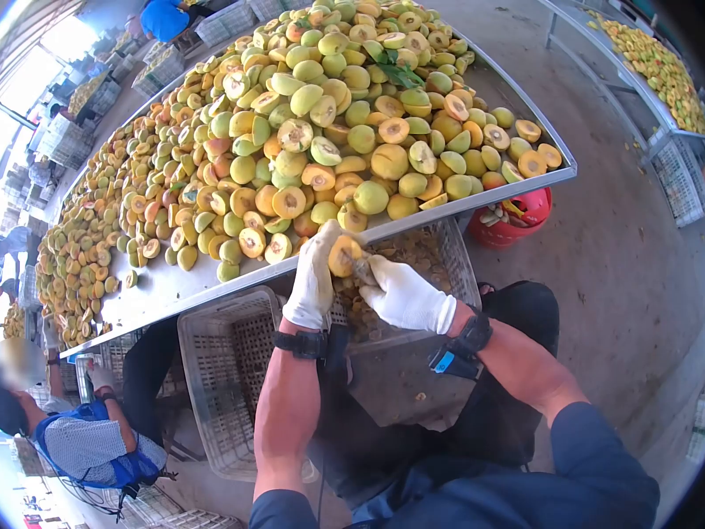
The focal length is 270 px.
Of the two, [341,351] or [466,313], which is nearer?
[466,313]

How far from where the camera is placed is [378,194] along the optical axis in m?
0.460

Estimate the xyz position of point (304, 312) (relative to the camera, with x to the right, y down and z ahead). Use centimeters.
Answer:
(-6.0, 6.0, 33.5)

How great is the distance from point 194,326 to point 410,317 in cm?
70.0

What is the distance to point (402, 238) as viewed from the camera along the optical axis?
809 millimetres

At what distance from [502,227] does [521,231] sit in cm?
5.6

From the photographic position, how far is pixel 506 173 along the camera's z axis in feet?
1.398

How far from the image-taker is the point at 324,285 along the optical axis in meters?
0.339

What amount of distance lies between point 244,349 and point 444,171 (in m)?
0.852

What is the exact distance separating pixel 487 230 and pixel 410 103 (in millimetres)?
420

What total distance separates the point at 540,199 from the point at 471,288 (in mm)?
297

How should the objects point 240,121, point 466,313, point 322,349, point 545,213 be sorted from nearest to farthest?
1. point 466,313
2. point 322,349
3. point 240,121
4. point 545,213

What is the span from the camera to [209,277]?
21.81 inches

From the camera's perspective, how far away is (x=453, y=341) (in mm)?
312

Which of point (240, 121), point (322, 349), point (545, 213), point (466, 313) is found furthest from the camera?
point (545, 213)

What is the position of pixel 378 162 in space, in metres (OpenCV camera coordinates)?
(0.046, -0.177, 0.447)

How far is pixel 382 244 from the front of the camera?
2.789 feet

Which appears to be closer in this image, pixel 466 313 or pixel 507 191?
pixel 466 313

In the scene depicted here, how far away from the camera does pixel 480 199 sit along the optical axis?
15.87 inches

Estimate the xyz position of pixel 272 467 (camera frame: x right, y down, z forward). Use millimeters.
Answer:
(-96, 255, 258)

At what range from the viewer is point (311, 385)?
13.43 inches

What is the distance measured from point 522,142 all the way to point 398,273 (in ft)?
1.338

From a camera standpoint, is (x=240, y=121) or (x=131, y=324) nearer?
(x=240, y=121)
